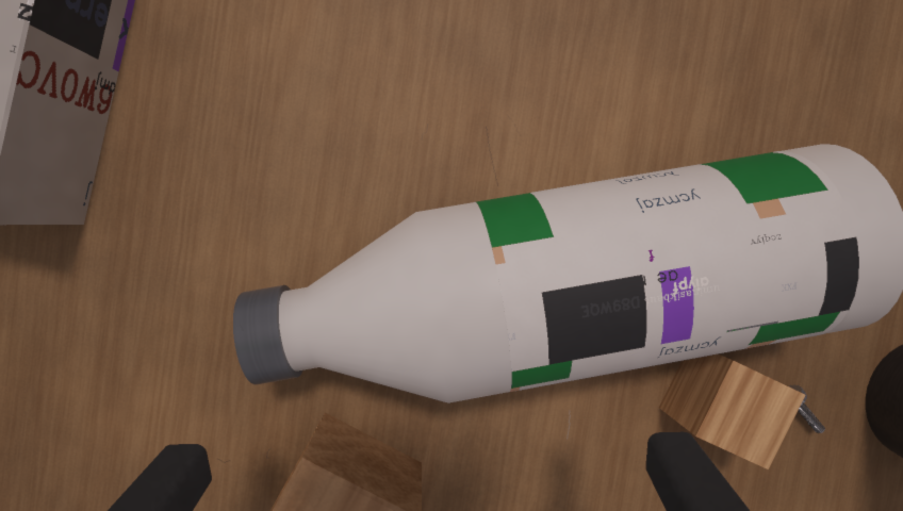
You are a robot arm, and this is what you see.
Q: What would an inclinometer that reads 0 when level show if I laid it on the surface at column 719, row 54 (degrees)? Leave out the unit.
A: 0
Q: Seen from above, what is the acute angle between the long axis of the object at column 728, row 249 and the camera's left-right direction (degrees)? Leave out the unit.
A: 10
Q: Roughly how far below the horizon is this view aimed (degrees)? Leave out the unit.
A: 85
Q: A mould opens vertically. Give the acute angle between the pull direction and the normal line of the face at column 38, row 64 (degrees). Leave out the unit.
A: 90
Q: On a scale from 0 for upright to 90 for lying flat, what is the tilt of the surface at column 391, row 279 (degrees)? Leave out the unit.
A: 52
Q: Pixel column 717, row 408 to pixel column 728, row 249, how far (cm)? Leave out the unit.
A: 7
